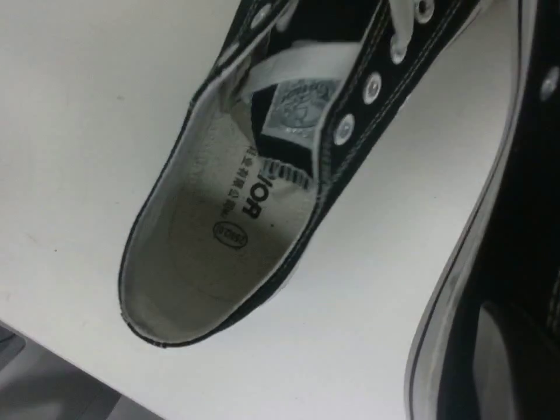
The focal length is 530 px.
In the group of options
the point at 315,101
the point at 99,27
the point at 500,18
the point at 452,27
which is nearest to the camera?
the point at 315,101

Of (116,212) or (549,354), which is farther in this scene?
(116,212)

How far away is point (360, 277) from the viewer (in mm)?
255

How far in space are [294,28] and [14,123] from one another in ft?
0.59

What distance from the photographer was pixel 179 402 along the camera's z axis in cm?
28.4

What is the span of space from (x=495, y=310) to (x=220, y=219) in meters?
0.15

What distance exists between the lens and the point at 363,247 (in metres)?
0.25

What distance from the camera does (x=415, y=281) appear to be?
249 mm

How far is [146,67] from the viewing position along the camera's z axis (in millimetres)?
263

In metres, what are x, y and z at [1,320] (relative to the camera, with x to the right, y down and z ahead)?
(-0.155, 0.062, 0.301)

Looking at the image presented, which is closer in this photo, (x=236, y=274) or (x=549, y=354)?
(x=549, y=354)

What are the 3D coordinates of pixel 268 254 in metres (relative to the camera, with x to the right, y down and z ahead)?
(-0.005, 0.020, 0.239)

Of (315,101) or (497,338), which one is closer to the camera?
(497,338)

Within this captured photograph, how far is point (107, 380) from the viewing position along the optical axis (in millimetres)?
292

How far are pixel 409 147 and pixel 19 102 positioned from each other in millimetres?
199

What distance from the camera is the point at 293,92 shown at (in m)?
0.17

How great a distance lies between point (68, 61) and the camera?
0.889 feet

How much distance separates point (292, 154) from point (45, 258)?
0.18m

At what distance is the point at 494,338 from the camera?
97mm

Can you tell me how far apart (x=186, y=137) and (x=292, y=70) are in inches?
2.05

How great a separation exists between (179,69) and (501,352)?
21.2 centimetres

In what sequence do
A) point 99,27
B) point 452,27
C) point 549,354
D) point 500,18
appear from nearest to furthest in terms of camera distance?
point 549,354
point 452,27
point 500,18
point 99,27

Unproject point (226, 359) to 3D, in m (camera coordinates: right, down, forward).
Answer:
(-0.028, 0.078, 0.275)
